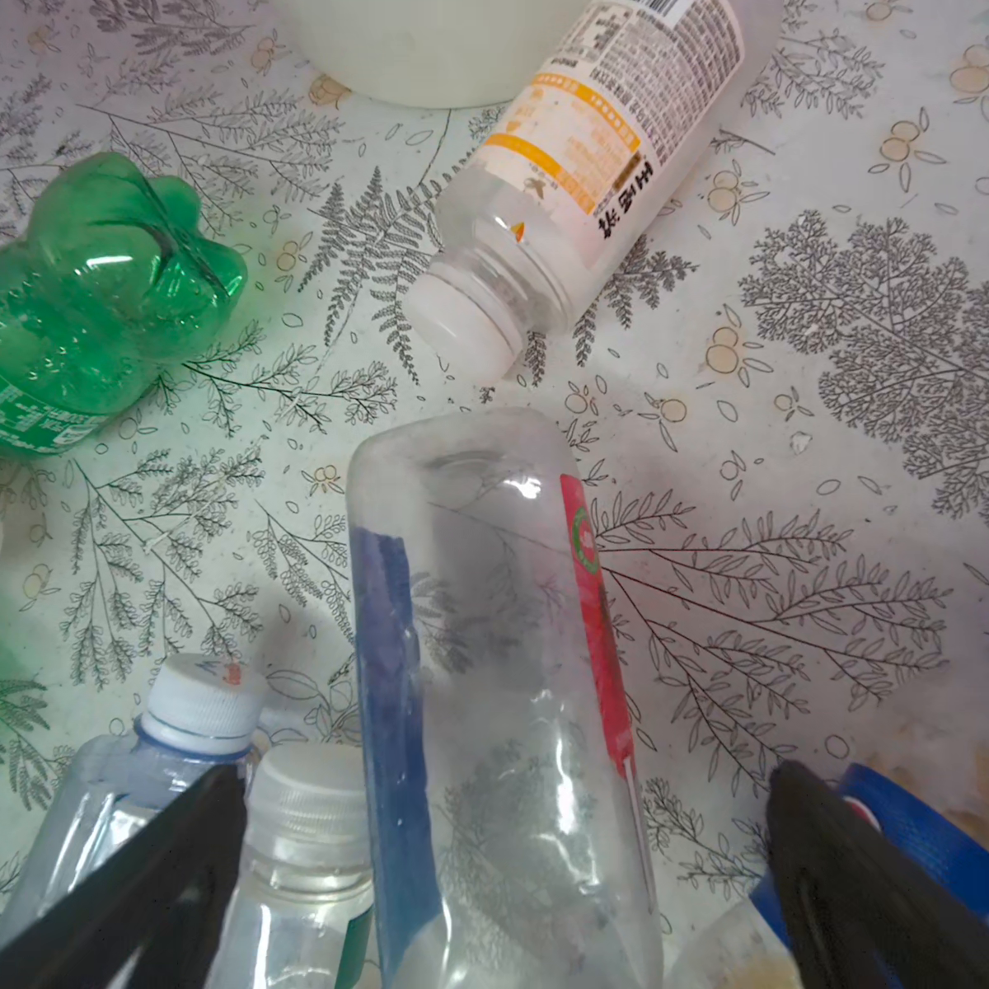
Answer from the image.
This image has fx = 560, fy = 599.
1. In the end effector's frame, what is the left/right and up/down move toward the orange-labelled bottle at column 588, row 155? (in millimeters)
Right by 26 mm; up by 94 mm.
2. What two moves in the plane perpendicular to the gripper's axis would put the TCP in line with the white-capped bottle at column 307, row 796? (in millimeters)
Left by 51 mm; down by 47 mm.
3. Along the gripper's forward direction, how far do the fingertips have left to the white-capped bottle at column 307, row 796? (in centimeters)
3.4 cm.
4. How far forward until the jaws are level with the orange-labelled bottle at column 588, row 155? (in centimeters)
11.9 cm.
